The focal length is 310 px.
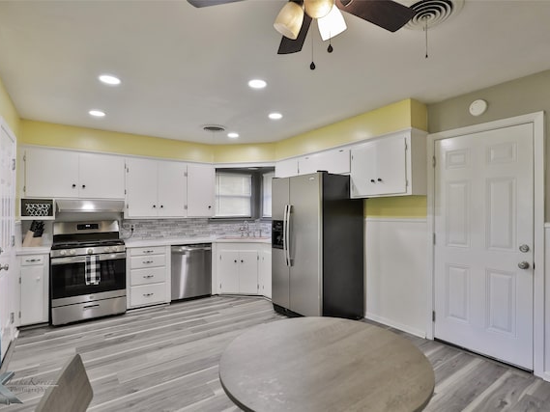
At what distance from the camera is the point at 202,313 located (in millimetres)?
4032

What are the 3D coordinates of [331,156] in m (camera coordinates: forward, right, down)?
(3.85, 0.70, -0.61)

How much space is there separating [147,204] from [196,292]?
1475 millimetres

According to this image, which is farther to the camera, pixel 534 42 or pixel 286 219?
pixel 286 219

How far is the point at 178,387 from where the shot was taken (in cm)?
238

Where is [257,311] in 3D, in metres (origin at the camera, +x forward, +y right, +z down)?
(4.08, -0.22, 1.38)

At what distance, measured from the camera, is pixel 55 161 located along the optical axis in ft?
12.9

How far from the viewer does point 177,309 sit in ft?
13.8

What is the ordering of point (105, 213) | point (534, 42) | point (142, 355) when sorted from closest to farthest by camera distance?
point (534, 42) → point (142, 355) → point (105, 213)

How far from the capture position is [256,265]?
15.4 ft

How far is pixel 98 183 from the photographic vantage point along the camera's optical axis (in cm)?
419

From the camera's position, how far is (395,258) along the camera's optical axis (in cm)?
342

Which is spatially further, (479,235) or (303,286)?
(303,286)

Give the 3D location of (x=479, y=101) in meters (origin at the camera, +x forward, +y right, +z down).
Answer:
(2.74, 1.85, -0.94)

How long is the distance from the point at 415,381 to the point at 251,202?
4563 millimetres

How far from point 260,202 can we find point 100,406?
3.78 meters

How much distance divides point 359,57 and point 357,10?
916 millimetres

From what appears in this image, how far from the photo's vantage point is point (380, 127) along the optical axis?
327cm

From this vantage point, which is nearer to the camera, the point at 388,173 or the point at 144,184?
the point at 388,173

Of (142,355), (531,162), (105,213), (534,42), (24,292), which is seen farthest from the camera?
(105,213)

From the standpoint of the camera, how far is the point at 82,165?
4090 mm

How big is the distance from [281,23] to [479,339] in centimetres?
306

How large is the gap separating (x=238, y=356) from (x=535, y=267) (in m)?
2.49
